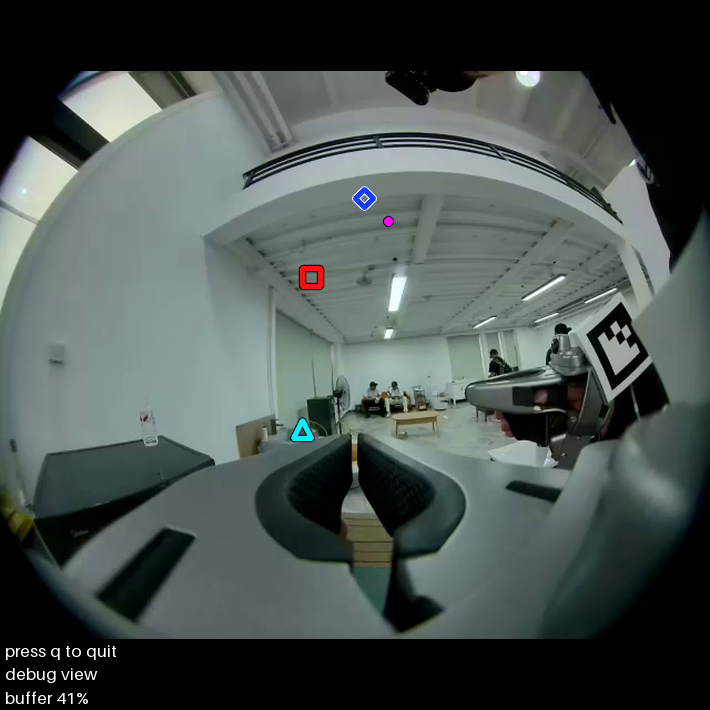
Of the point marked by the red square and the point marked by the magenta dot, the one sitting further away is the point marked by the red square.
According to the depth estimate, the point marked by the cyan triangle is 2.0 metres from the camera.
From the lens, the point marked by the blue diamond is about 1.1 metres away.
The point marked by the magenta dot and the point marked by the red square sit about 1.5 metres from each other.
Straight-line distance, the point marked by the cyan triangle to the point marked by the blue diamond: 2.6 metres.
